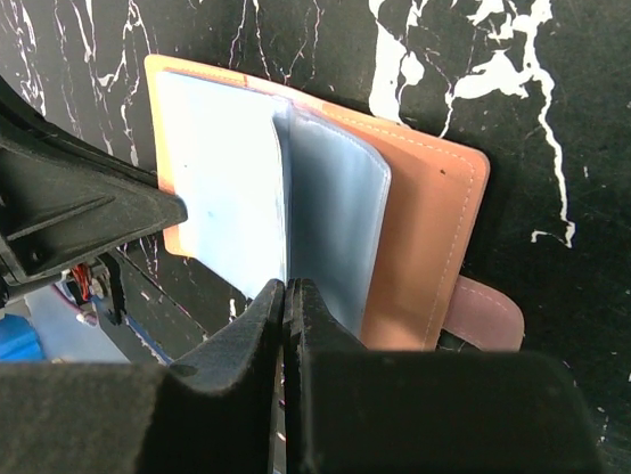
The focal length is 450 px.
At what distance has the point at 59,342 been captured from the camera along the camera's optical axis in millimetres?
613

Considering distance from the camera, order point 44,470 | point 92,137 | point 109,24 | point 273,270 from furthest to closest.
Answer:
point 92,137, point 109,24, point 273,270, point 44,470

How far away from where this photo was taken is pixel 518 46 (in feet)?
0.353

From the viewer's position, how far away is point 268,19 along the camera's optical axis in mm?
158

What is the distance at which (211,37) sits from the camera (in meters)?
0.181

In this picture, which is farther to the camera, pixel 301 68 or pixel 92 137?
pixel 92 137

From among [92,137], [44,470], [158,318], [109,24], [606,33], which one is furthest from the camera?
[158,318]

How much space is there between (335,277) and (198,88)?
0.093 metres

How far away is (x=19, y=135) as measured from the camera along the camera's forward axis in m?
0.190

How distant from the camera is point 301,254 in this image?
167 mm

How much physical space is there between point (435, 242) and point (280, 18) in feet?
0.304

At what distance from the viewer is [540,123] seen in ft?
0.362

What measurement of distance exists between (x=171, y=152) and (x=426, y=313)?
0.137 meters

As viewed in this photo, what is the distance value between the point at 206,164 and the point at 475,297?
12.4 cm

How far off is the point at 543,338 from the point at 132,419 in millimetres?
128

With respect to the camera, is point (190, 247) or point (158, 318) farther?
point (158, 318)

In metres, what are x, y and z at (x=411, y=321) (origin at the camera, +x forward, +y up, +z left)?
(0.153, -0.029, -0.033)

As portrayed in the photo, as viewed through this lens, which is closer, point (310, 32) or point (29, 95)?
point (310, 32)

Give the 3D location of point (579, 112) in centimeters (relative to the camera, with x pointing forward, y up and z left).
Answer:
(10.4, 2.9, -6.2)

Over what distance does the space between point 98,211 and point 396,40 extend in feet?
0.526

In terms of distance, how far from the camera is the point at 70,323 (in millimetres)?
531

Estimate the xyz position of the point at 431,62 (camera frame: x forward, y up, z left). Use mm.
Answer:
(124, 48, -32)

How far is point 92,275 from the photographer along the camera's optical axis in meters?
0.385
